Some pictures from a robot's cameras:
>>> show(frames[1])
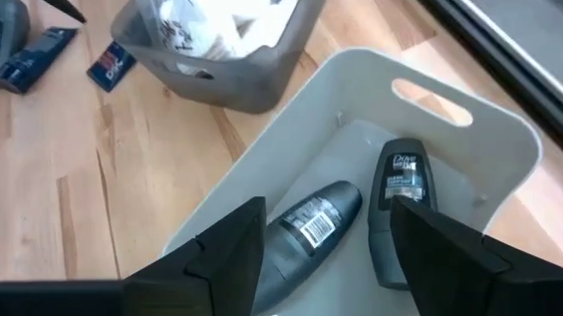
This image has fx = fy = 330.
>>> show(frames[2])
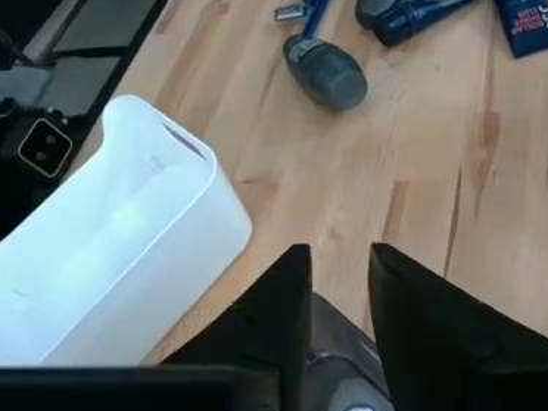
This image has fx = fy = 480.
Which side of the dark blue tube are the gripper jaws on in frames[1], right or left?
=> Right
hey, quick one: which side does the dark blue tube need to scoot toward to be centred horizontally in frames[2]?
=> Left
